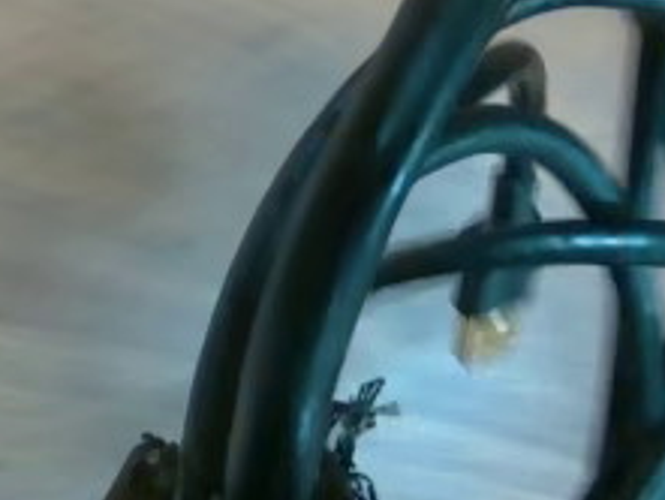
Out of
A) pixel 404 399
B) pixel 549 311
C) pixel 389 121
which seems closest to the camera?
pixel 389 121

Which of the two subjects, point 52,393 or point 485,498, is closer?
point 52,393

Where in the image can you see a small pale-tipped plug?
(479, 332)

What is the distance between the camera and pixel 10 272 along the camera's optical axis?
19.7 centimetres

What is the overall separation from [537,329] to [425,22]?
0.216m

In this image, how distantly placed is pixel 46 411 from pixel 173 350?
3.1 centimetres

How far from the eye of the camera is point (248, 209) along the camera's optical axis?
226 millimetres

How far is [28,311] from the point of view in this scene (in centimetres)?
20.1

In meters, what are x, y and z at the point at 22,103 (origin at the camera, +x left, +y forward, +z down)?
(0.063, 0.191, -0.029)

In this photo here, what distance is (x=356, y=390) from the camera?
255 millimetres

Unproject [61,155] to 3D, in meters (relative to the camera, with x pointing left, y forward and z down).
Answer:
(0.056, 0.198, -0.020)

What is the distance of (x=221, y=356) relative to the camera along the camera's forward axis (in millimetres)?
91

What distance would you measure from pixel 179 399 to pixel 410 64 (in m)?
0.159

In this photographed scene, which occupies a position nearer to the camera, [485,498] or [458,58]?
[458,58]

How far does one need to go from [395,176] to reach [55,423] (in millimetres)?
151

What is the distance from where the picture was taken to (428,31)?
8.2 centimetres

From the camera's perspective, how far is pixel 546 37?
26.7 centimetres

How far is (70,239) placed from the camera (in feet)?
0.667
